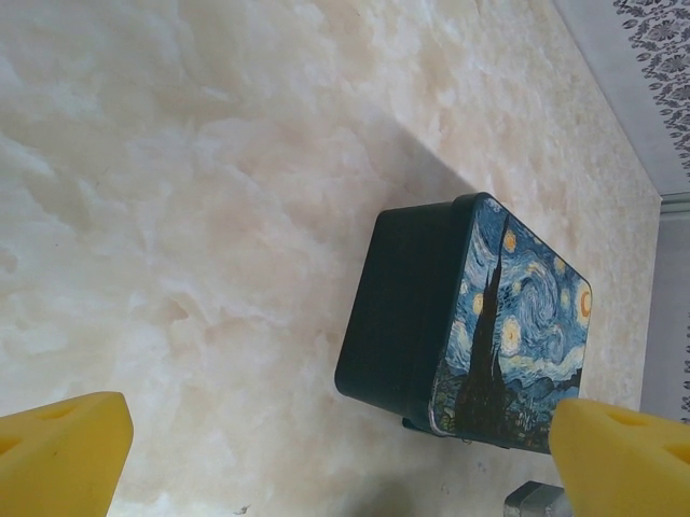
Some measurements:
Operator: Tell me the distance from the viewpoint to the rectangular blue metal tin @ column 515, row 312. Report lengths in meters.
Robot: 0.25
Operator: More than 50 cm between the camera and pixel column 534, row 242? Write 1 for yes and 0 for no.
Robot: 0
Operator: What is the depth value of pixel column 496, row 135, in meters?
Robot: 0.38
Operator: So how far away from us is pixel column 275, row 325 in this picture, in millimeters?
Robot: 230
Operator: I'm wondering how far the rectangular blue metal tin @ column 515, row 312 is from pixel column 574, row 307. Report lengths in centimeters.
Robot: 8
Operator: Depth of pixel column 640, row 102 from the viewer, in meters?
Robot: 0.60
